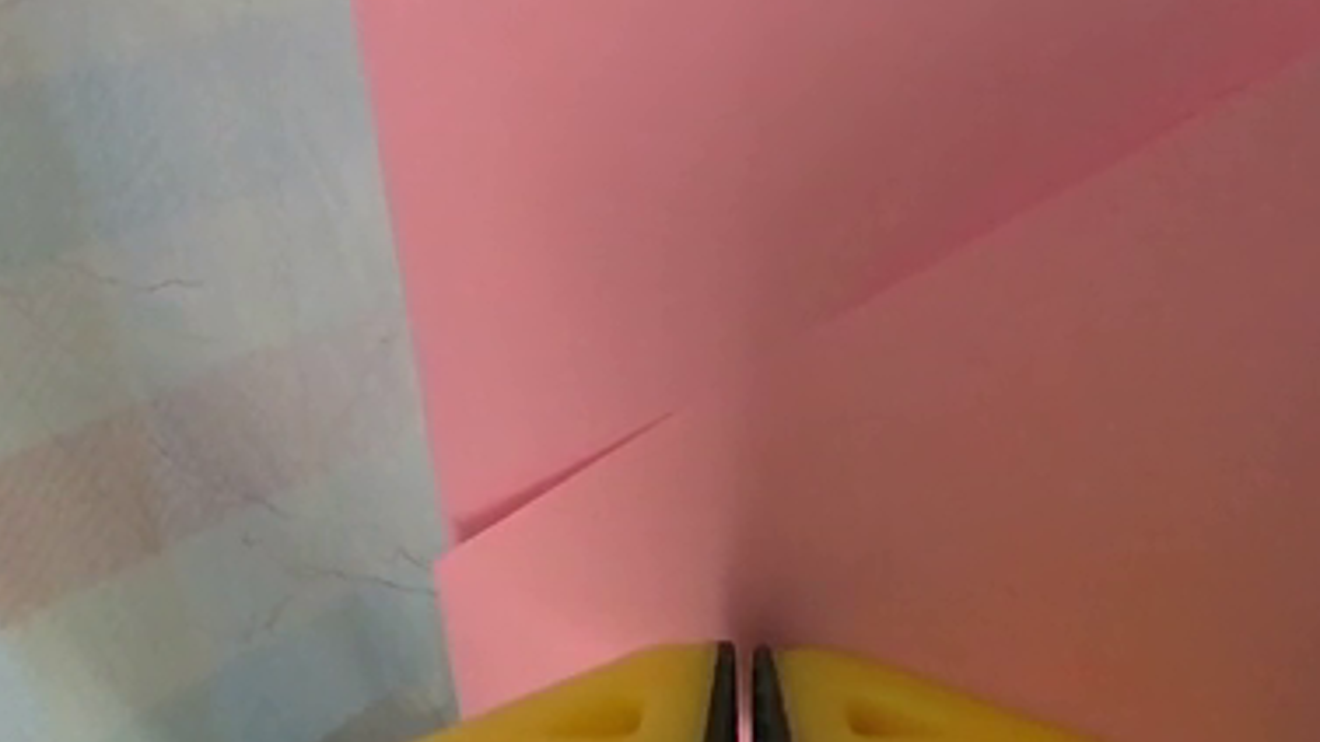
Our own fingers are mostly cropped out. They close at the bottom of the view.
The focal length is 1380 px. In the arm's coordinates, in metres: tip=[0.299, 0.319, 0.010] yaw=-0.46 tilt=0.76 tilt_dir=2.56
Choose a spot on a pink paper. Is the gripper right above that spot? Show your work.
Pink paper: pixel (1237, 467)
Going straight down, the gripper lands at: (768, 695)
Error right in the picture ≈ 0.031 m
Error up in the picture ≈ 0.033 m
Picture right, in the arm's axes = (cos(yaw), sin(yaw)) = (cos(-0.46), sin(-0.46)) = (0.896, -0.444)
Picture up, in the arm's axes = (-sin(yaw), cos(yaw)) = (0.444, 0.896)
Move = error right × picture right + error up × picture up = 0.031 × (0.896, -0.444) + 0.033 × (0.444, 0.896) = (0.042, 0.016) m
New position = tip + move = (0.299, 0.319) + (0.042, 0.016) = (0.341, 0.335) m
Length of the move = √(0.042² + 0.016²) = 0.045 m
Lined up (within 0.02 m)? 0.045 ≥ 0.02, so no
